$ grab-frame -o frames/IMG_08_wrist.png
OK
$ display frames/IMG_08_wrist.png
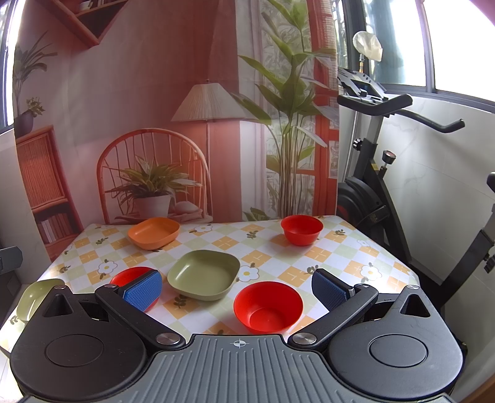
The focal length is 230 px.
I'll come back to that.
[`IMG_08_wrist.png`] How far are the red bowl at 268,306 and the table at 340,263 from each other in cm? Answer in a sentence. The direct distance between the red bowl at 268,306 and the table at 340,263 works out to 23.4 cm.
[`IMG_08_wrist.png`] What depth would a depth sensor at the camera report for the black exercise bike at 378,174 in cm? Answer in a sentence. The black exercise bike at 378,174 lies at roughly 77.7 cm from the camera.
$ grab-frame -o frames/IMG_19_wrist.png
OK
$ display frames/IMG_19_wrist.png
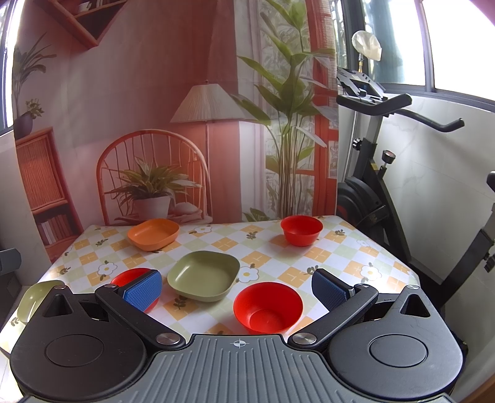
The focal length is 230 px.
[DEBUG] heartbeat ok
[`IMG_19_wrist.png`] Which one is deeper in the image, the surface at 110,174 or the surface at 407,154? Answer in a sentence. Of the surface at 407,154 and the surface at 110,174, the more distant from the viewpoint is the surface at 407,154.
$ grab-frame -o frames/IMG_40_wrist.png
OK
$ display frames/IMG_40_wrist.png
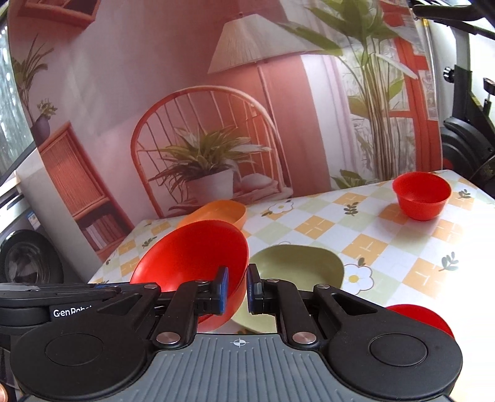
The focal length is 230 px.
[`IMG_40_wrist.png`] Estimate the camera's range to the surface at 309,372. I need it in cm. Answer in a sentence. The surface at 309,372 appears at a camera distance of 4.3 cm.
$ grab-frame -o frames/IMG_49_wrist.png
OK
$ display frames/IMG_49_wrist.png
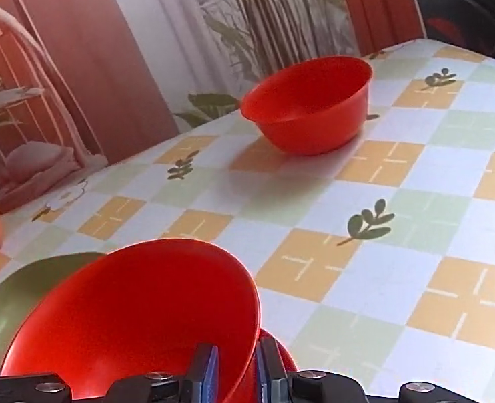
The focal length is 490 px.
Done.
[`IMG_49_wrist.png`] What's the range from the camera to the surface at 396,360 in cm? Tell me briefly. The surface at 396,360 is at a depth of 24.4 cm.
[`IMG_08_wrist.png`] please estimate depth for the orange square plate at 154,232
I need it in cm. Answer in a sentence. The orange square plate at 154,232 lies at roughly 70.0 cm from the camera.
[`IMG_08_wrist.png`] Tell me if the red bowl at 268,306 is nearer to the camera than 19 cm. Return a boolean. False
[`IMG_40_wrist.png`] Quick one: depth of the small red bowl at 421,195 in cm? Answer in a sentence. From where the picture was taken, the small red bowl at 421,195 is about 33.8 cm away.
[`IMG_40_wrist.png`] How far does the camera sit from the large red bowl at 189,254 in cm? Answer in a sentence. From where the picture was taken, the large red bowl at 189,254 is about 21.3 cm away.
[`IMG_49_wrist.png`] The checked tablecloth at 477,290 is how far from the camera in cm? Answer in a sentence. The estimated depth of the checked tablecloth at 477,290 from the camera is 25.8 cm.
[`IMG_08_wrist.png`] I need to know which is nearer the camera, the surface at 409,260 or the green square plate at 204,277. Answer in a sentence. Between the surface at 409,260 and the green square plate at 204,277, the lens is nearest to the green square plate at 204,277.
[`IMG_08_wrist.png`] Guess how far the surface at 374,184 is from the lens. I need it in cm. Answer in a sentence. From where the picture was taken, the surface at 374,184 is about 79.8 cm away.
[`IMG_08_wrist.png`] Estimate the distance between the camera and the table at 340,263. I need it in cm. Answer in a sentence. The distance between the lens and the table at 340,263 is 53.1 cm.
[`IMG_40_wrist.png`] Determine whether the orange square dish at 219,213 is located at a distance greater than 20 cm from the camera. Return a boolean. True
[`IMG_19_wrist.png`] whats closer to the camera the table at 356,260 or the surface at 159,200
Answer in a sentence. Weighing the table at 356,260 against the surface at 159,200 for camera distance, the nearer is the table at 356,260.
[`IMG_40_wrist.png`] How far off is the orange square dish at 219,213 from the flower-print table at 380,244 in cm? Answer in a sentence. The straight-line distance between the flower-print table at 380,244 and the orange square dish at 219,213 is 36.4 cm.
